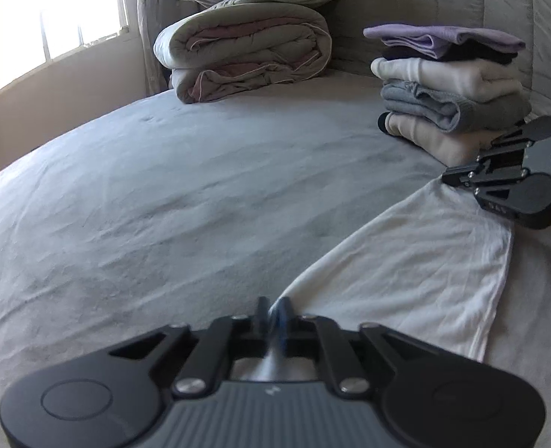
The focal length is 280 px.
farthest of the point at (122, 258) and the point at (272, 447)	the point at (122, 258)
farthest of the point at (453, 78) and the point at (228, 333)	the point at (453, 78)
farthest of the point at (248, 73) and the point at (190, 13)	the point at (190, 13)
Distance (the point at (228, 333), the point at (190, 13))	93.3in
